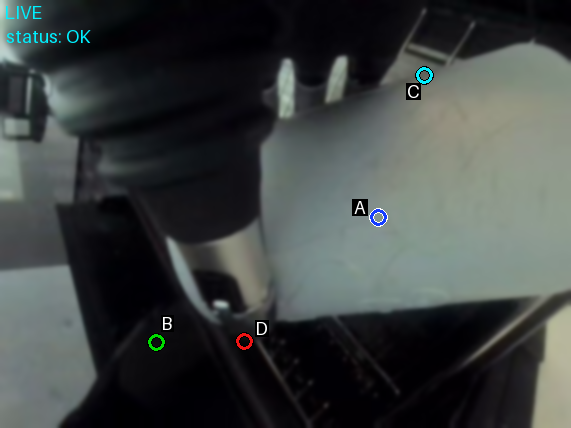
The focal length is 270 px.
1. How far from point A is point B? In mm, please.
82
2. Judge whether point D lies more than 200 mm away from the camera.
No.
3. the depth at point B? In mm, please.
90
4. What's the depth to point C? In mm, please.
77
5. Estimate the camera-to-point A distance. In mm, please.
75
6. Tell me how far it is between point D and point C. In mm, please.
103
